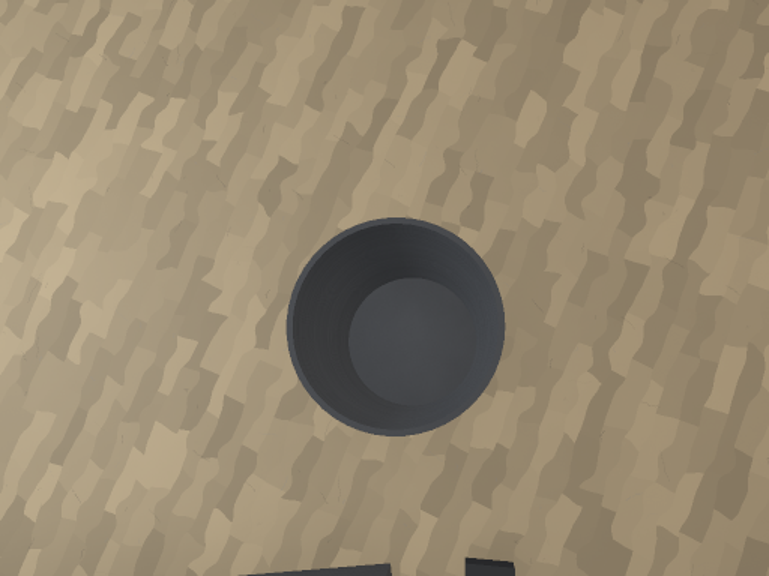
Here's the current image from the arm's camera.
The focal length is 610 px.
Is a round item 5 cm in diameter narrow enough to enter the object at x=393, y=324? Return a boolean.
true

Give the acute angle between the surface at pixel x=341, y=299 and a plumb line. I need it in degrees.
3

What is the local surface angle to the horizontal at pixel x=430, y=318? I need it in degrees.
0

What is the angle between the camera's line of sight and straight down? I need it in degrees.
11

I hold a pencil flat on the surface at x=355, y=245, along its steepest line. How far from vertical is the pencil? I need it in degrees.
3

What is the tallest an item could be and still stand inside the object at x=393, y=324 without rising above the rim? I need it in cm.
10

